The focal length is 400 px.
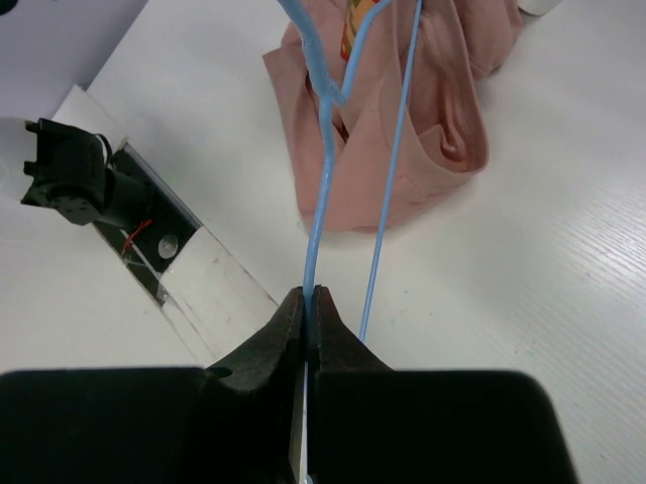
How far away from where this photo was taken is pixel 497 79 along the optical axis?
36.0 cm

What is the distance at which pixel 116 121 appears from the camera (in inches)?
22.66

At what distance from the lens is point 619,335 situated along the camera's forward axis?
0.939ft

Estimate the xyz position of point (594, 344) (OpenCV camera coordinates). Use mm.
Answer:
(198, 73, 291)

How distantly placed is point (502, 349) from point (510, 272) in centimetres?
6.2

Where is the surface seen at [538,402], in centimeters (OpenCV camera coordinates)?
(1.8, 1.3, 3.3)

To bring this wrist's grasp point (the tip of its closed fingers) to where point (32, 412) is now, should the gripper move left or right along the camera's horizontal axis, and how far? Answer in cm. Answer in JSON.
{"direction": "left", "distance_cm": 1.9}

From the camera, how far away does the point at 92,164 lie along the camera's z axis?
0.405m

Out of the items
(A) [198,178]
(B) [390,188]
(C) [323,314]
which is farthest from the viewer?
(A) [198,178]

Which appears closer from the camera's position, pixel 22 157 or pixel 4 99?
pixel 22 157

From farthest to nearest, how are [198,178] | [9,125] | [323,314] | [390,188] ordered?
[198,178], [9,125], [390,188], [323,314]

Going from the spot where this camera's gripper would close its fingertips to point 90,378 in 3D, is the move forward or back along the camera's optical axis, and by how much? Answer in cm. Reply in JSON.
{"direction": "back", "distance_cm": 11.5}

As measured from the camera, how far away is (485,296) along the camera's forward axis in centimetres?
32.8

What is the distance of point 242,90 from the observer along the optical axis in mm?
486

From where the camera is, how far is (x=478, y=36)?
326 millimetres

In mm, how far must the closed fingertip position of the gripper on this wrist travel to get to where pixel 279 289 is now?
265

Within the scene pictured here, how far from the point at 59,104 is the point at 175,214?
347mm

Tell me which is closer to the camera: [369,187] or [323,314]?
[323,314]

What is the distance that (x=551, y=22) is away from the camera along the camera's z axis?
35.1 centimetres

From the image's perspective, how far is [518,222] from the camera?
0.329m

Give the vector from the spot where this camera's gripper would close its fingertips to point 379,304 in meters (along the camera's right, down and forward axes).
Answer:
(0.054, 0.034, 0.214)

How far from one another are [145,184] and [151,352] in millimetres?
209

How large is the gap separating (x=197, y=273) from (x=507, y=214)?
32.7cm

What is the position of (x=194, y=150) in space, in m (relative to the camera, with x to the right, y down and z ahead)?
(-0.164, -0.118, 0.499)

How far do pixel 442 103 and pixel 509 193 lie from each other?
0.094m

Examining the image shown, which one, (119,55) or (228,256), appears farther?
(119,55)

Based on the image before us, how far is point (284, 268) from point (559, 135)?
27.7 centimetres
